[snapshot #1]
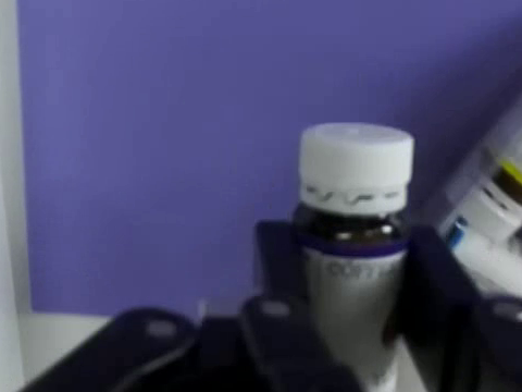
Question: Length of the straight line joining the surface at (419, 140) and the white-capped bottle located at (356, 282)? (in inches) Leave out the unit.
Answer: 5.0

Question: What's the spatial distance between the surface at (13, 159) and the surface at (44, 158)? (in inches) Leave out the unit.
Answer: 0.4

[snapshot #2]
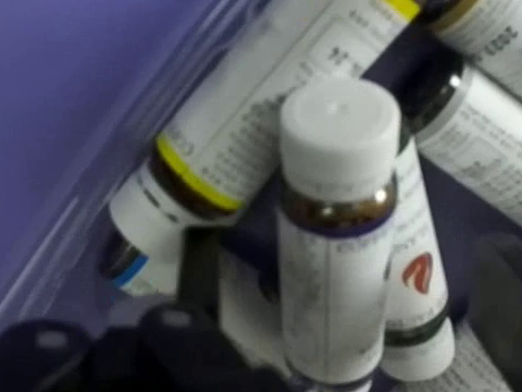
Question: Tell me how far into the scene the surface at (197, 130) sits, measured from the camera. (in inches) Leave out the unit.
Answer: 6.4

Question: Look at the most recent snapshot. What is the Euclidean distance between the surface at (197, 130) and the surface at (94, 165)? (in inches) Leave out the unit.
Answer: 2.2

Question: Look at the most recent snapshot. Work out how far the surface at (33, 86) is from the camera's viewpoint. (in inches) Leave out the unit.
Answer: 7.8

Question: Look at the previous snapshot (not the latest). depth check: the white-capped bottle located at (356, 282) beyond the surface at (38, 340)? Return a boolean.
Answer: False

